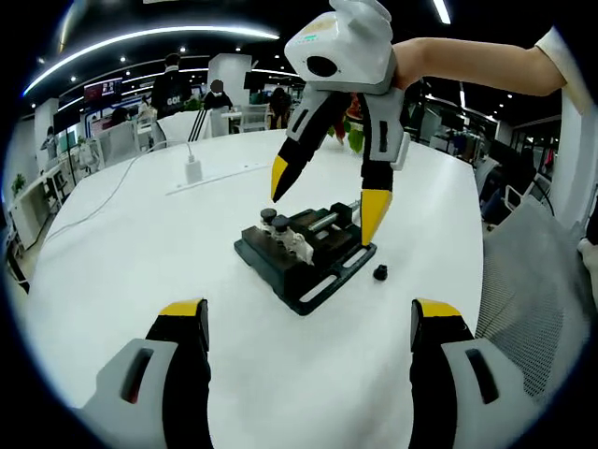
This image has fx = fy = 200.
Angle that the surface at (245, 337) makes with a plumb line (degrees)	90
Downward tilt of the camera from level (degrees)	35
